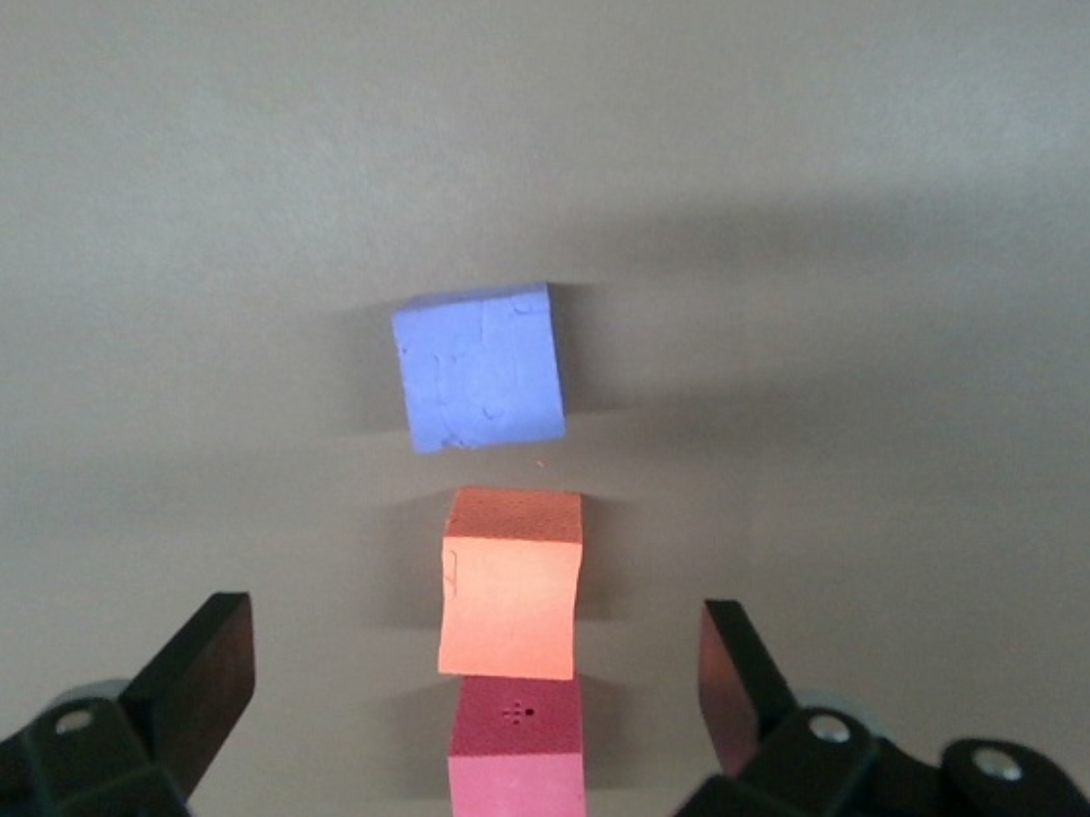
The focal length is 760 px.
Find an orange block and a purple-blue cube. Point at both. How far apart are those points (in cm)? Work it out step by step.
Orange block: pixel (510, 582), depth: about 31.7 cm
Purple-blue cube: pixel (477, 365), depth: about 30.0 cm
Offset across the image: about 9.2 cm
Depth offset = 31.7 - 30.0 = 1.7 cm
Total distance = sqrt(offset across the image^2 + depth offset^2) = sqrt(9.2^2 + 1.7^2) = 9.4 cm
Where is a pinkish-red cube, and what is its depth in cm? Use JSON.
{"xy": [514, 747], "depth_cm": 33.8}
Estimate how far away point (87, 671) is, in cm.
39.7
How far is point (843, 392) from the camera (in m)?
0.357
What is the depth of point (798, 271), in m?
0.347
